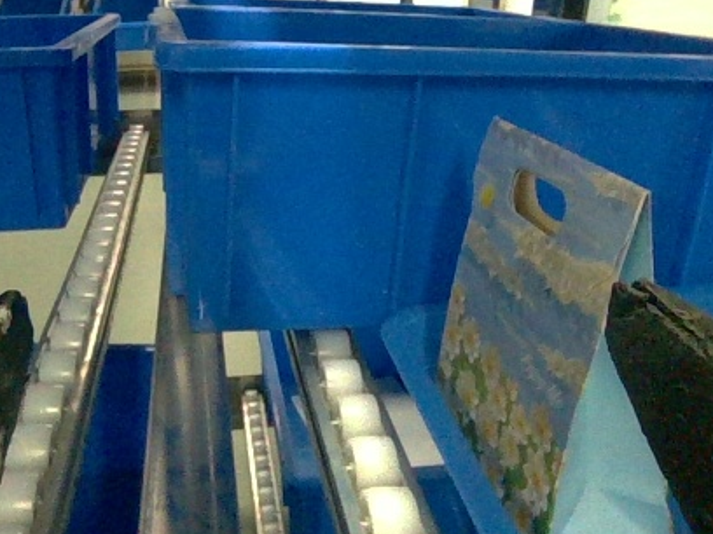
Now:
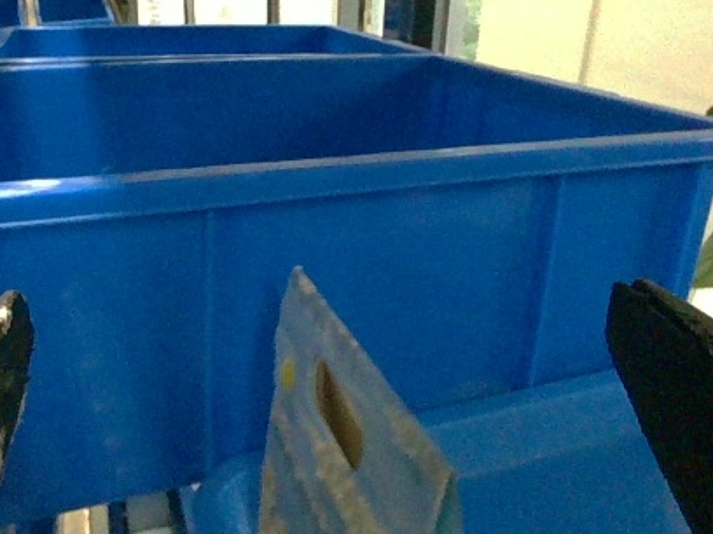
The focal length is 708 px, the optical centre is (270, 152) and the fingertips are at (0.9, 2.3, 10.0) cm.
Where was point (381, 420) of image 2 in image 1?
[583, 185]
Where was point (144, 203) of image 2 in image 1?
[369, 65]
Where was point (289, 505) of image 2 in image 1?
[480, 303]
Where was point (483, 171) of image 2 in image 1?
[654, 72]
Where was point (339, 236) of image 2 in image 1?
[522, 116]
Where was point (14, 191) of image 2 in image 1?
[274, 46]
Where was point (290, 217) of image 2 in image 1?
[483, 94]
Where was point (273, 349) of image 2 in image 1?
[468, 189]
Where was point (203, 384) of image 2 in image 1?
[396, 232]
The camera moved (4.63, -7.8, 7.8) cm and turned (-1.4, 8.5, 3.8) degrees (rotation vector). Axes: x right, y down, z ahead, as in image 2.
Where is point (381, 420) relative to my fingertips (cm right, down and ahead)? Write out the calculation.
Same point in image 1: (583, 185)
Lens distortion: small
Without the rotation = (583, 185) rotated by (1.4, -8.5, -3.8) degrees = (465, 150)
Disparity in y = 150 - 420 = -270 px
Pixels from centre = 150 - 152 = -2 px
Depth = (focal length · move down - pixels from centre · move ahead) / disparity = (708 · (-7.8) - (-2) · 7.8) / (-270) = (-5522.4 - (-15.6)) / (-270) = -5506.8 / (-270) = 20.4 cm
Right of the camera = (x - centre x) · depth / focal length = (381 - 270) · 20.4 / 708 = 3.2 cm
Down from the camera = (y - centre y) · depth / focal length = (420 - 152) · 20.4 / 708 = 7.7 cm
Offset = (right, down, depth) - fingertips = (3.2, 7.7, 20.4) - (0.9, 2.3, 10.0) = (2.3, 5.4, 10.4) cm
If I closed now, would that point be between the fingertips? no
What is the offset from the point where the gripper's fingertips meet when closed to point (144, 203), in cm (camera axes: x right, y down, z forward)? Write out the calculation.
Same point in image 1: (369, 65)
Lens distortion: small
Without the rotation = (369, 65) rotated by (1.4, -8.5, -3.8) degrees = (257, 45)
Disparity in y = 45 - 203 = -158 px
Pixels from centre = 45 - 152 = -107 px
Depth = (focal length · move down - pixels from centre · move ahead) / disparity = (708 · (-7.8) - (-107) · 7.8) / (-158) = (-5522.4 - (-834.6)) / (-158) = -4687.8 / (-158) = 29.7 cm
Right of the camera = (x - centre x) · depth / focal length = (144 - 270) · 29.7 / 708 = -5.3 cm
Down from the camera = (y - centre y) · depth / focal length = (203 - 152) · 29.7 / 708 = 2.1 cm
Offset = (right, down, depth) - fingertips = (-5.3, 2.1, 29.7) - (0.9, 2.3, 10.0) = (-6.2, -0.2, 19.7) cm
If I closed now, would that point be between the fingertips? no
